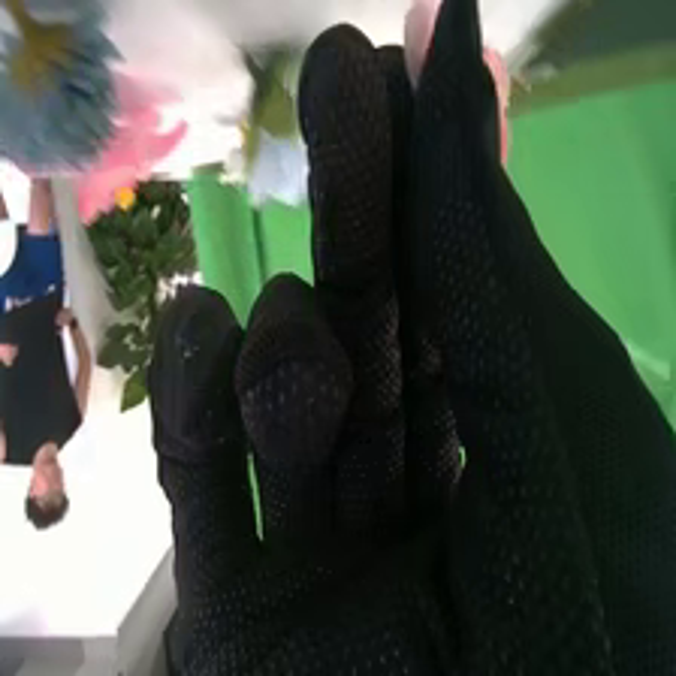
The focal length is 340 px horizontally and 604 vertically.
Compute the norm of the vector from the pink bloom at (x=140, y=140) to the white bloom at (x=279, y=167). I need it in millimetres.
80
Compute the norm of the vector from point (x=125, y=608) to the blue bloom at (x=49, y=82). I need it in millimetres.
3455
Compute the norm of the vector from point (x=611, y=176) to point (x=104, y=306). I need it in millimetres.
3139
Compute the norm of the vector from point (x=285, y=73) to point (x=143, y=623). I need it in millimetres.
3593
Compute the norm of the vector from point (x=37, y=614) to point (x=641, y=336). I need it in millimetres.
3982
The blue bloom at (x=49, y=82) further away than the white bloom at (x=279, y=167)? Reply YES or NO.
NO
